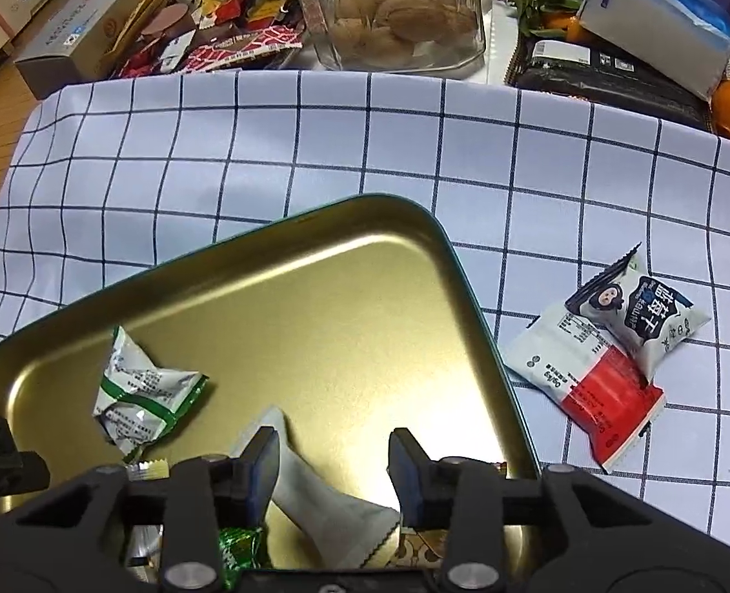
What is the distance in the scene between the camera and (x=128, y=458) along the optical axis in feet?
0.715

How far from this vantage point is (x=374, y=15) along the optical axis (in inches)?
10.90

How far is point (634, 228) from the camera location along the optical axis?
23.4cm

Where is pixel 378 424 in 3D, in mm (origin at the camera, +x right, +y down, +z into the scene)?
(7, 59, 218)

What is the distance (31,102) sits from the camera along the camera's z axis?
107.1cm

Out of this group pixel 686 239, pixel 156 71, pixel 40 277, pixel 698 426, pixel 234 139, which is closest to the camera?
pixel 698 426

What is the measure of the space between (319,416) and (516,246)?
0.134 metres

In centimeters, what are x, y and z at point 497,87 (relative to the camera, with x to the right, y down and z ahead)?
(7.1, -11.2, 23.3)

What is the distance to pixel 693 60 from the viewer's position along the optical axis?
0.221 meters

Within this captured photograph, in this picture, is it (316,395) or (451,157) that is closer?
(316,395)

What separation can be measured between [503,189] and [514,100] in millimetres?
49

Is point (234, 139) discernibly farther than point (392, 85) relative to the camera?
Yes

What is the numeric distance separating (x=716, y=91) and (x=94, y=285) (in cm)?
42.8

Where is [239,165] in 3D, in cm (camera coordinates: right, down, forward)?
(-7.3, -7.8, 27.1)

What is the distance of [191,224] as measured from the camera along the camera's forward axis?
0.271m

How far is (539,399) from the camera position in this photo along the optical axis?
208 millimetres

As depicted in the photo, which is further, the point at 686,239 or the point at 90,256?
the point at 90,256

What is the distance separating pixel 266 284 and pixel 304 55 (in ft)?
0.646

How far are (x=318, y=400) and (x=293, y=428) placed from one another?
1.8cm

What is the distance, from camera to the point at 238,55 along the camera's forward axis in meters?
0.298

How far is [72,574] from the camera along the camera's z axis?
0.047 m

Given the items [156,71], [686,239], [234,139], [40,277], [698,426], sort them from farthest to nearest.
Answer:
[156,71] → [40,277] → [234,139] → [686,239] → [698,426]

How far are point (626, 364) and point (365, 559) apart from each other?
143mm
